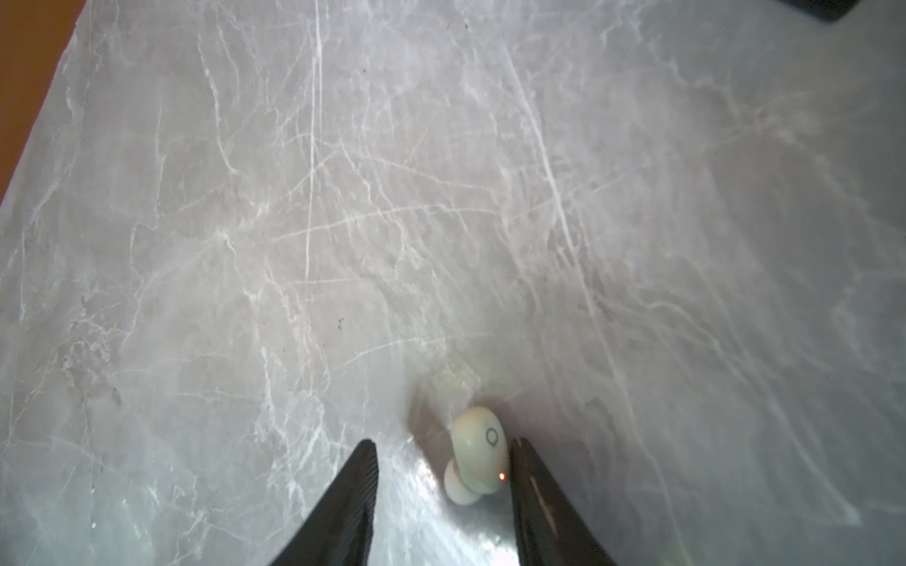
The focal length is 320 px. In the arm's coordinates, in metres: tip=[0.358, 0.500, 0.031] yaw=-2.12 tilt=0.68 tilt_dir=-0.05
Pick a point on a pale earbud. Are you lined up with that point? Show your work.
Pale earbud: pixel (478, 453)
Going straight down, the gripper lands at: (452, 439)
Gap right in the picture ~ 0.011 m
Gap up in the picture ~ 0.001 m
Picture right, in the arm's axes = (cos(yaw), sin(yaw)) = (cos(-2.12), sin(-2.12)) = (-0.522, -0.853)
Picture up, in the arm's axes = (-sin(yaw), cos(yaw)) = (0.853, -0.522)
Move = gap right * picture right + gap up * picture up = 0.011 * (-0.522, -0.853) + 0.001 * (0.853, -0.522) = (-0.005, -0.010) m
Goal = tip + move = (0.358, 0.500) + (-0.005, -0.010) = (0.353, 0.490) m
Length of the move = sqrt((-0.005)**2 + (-0.010)**2) = 0.011 m
Lined up (within 0.02 m)? 0.011 < 0.02, so yes
